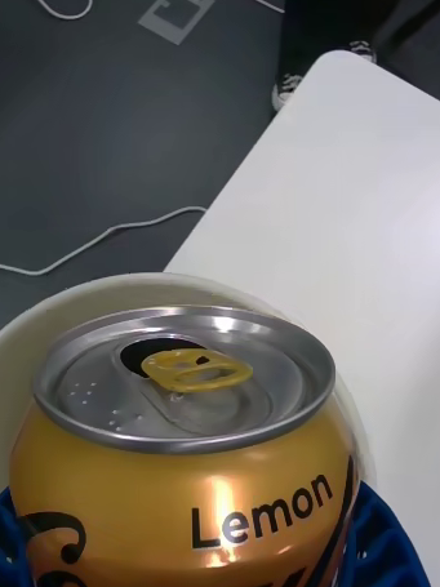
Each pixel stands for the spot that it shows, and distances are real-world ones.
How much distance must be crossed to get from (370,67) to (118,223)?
2.798ft

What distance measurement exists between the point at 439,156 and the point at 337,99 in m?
0.137

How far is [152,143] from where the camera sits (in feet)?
4.800

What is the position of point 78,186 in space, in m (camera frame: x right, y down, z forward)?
(-0.391, -0.294, 1.383)

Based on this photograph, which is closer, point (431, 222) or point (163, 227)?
point (431, 222)

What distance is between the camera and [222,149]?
58.55 inches

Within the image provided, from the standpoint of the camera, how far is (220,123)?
151.8 centimetres

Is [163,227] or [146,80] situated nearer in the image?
[163,227]

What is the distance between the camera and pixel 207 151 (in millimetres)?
1477

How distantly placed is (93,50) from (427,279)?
1.385 meters

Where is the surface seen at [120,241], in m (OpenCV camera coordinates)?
(-0.263, -0.136, 1.335)

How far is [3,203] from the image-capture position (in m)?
1.337

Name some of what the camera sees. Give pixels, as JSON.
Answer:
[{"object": "can", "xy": [185, 477]}]

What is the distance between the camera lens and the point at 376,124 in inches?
24.30

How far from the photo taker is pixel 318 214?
0.563 m

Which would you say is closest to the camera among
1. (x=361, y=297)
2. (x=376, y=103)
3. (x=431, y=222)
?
(x=361, y=297)

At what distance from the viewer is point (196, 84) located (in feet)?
5.118

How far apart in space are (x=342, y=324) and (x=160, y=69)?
1304 millimetres
